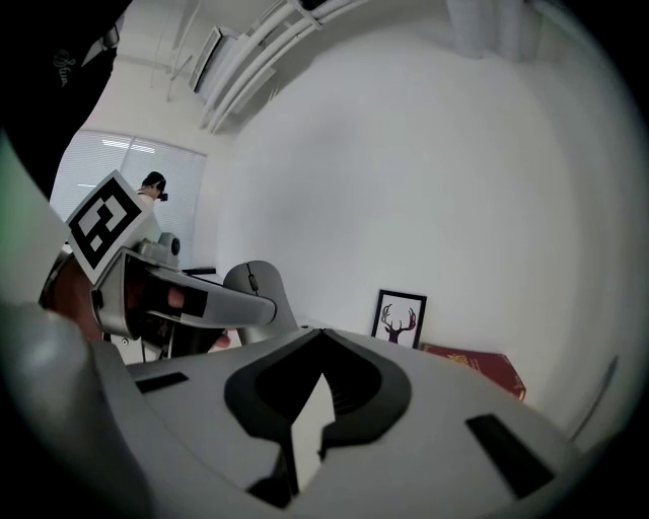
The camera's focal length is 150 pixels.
Question: I want to know how far point (451,241) is from the camera.
Answer: 14.6 inches, roughly.

Question: Which sits closer to the camera, point (293,143) or point (356,231), in this frame?
Answer: Point (356,231) is closest.

Question: distance from camera to point (251,225)?
Answer: 41.7 inches.

Question: Estimate the depth separation of point (240,232) relative to point (296,289).
Answer: 17.4 inches farther.

Question: If you stretched a string from point (187,237) straight to point (251,225), how long would it be?
Answer: About 50.8 inches, straight-line.

